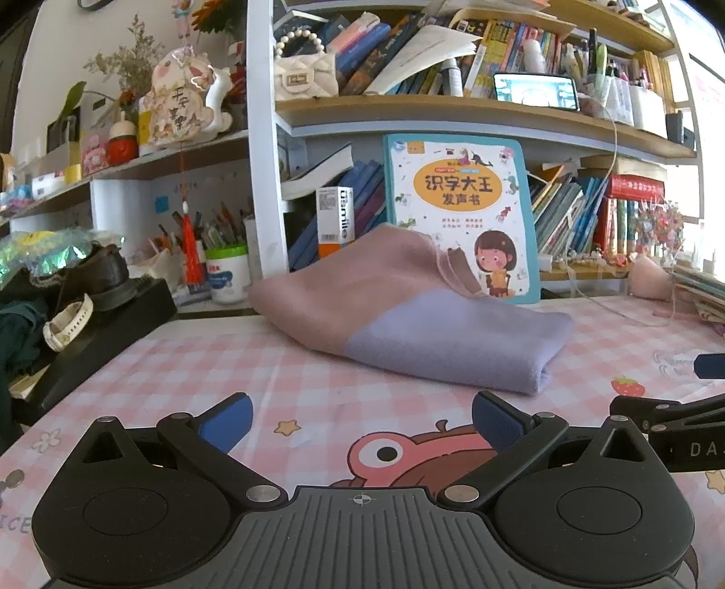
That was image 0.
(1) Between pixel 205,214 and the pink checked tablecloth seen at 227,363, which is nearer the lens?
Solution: the pink checked tablecloth seen at 227,363
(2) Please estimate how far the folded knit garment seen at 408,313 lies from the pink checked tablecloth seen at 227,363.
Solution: 0.211 metres
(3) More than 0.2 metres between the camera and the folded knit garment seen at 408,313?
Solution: yes
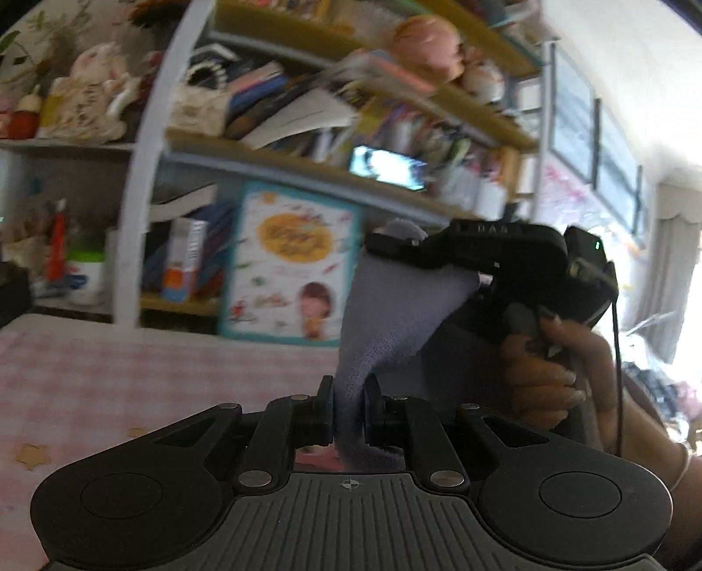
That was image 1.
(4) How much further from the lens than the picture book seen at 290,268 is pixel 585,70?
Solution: 0.673 metres
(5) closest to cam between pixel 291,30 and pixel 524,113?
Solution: pixel 291,30
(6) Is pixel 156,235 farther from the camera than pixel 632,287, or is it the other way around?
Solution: pixel 632,287
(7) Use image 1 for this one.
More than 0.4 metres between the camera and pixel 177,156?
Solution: yes
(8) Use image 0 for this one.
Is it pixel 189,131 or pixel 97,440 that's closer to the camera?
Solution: pixel 97,440
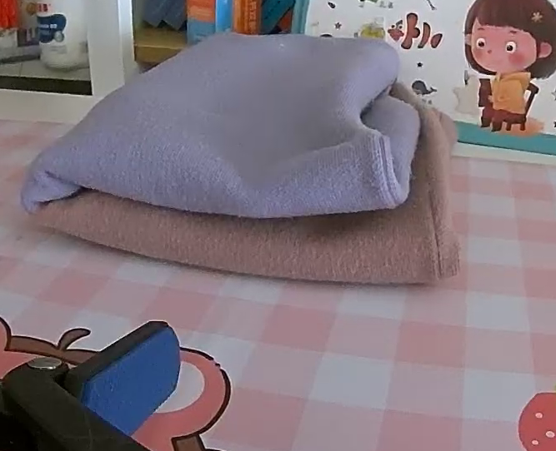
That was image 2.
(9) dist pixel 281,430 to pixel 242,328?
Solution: 0.058 metres
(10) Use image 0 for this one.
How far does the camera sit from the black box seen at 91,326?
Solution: 0.367 metres
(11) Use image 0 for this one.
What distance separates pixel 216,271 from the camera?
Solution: 0.560 metres
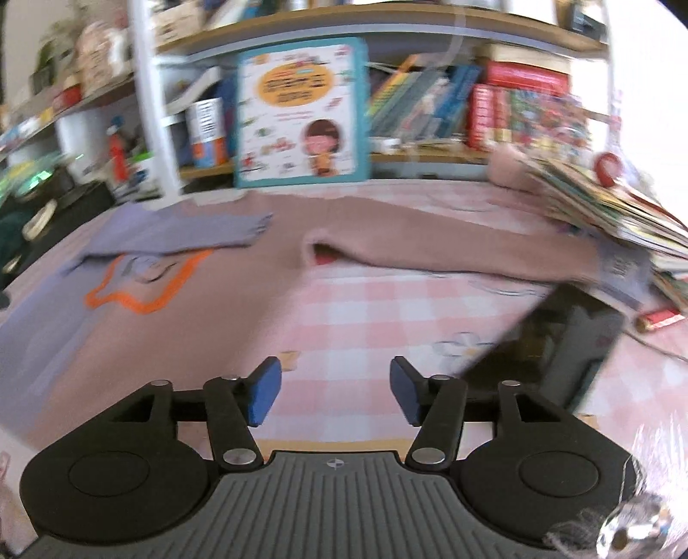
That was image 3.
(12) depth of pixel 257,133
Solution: 0.540 metres
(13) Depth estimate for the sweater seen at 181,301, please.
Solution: 0.263 metres
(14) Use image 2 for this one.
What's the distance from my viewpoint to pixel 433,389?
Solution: 0.211 metres
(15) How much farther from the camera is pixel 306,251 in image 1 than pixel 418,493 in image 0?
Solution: 0.535 metres
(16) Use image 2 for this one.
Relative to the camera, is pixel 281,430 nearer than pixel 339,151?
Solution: yes
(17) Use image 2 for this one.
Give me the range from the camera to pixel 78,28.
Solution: 0.601 metres
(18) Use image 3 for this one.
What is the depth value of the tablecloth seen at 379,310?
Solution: 0.245 metres
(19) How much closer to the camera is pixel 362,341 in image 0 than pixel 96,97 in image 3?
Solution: 0.205 metres
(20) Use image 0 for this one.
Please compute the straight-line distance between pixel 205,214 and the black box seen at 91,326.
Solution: 0.428 metres
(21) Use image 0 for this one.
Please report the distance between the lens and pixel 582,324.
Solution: 0.396 metres
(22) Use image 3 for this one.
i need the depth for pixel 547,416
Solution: 0.065 metres
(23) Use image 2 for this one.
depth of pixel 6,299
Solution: 0.265 metres
